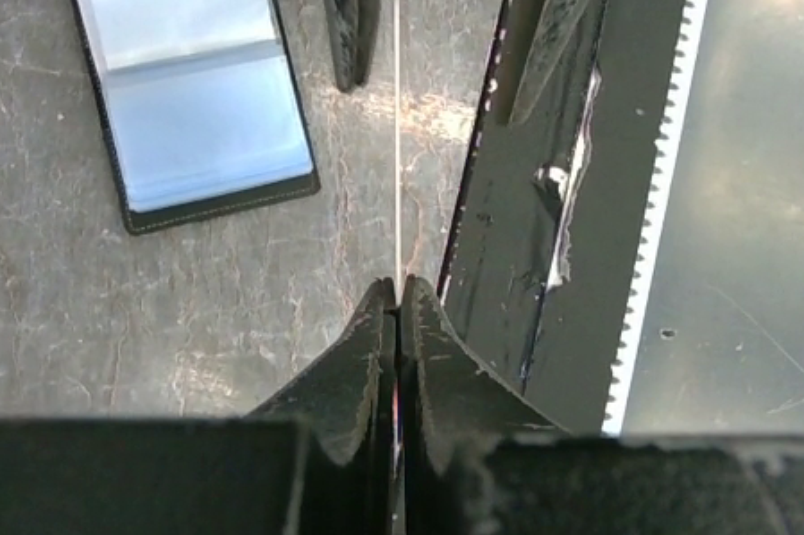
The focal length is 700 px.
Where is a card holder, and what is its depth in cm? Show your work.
Location: (192, 72)
Edge pixels: (87, 63), (279, 17)
Size in pixels = sqrt((279 - 87)**2 + (63 - 17)**2) = 197 px
Physical size ~ 10.2 cm
Depth = focal length * physical size / size in pixels = 700 * 10.2 / 197 = 36.2 cm
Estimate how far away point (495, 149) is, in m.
0.41
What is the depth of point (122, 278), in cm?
36.7
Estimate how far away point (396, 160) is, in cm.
40.1
